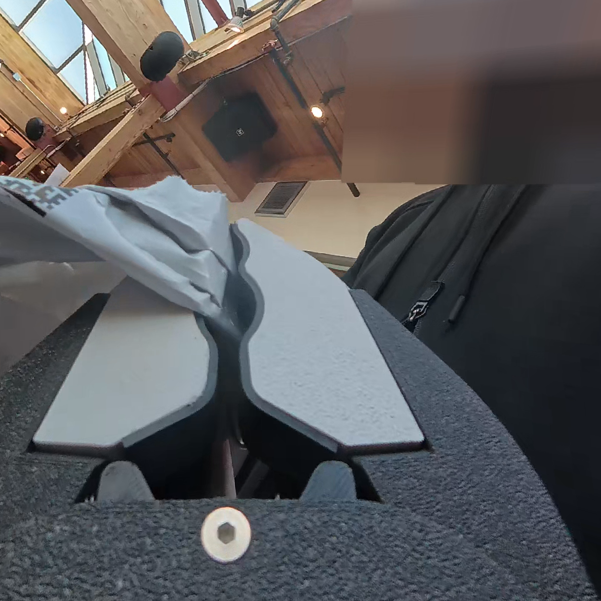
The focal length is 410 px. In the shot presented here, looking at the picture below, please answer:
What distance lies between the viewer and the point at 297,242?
3.19 metres

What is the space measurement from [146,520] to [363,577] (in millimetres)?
26

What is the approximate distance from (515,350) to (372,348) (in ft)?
0.50

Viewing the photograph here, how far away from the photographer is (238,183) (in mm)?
3952

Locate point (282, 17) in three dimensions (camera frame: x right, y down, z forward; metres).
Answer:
(-0.118, -1.729, 2.332)

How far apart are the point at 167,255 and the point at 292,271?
31 millimetres

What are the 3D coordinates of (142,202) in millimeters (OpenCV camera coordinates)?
(-38, -24, 90)

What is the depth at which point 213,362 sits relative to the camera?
7.7 cm

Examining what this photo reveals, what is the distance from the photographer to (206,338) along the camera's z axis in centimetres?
8.2

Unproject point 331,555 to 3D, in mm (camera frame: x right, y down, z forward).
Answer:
(3, 29, 53)

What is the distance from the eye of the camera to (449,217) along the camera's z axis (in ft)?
1.00

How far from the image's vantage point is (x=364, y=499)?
6.4 cm

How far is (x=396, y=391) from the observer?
0.08 meters

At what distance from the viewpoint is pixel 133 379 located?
0.235 feet

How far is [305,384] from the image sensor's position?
76 millimetres
